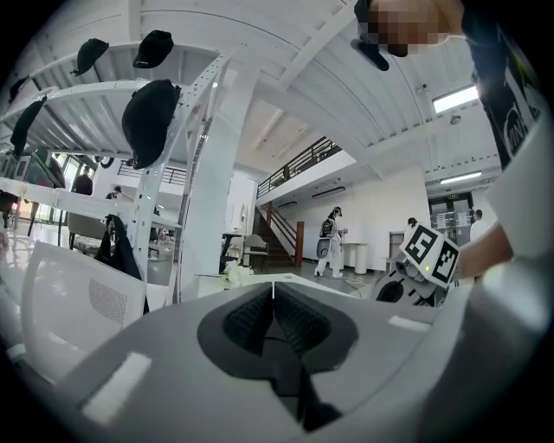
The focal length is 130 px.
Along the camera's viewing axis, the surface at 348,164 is 2612 mm out.
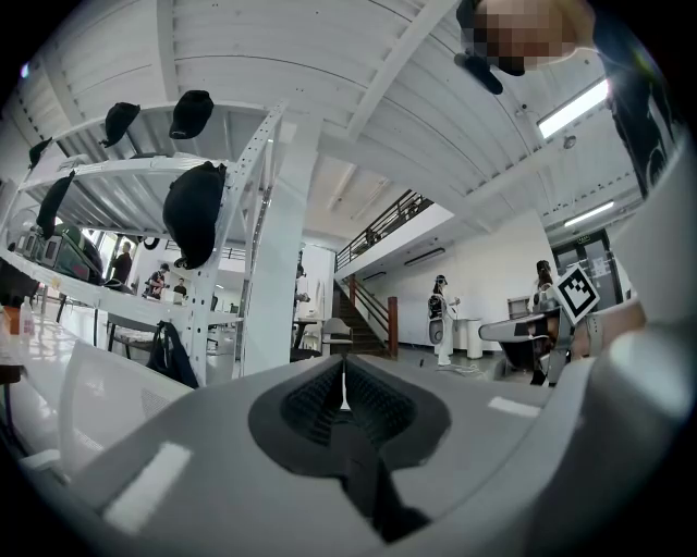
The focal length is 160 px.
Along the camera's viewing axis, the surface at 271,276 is 784 mm out.
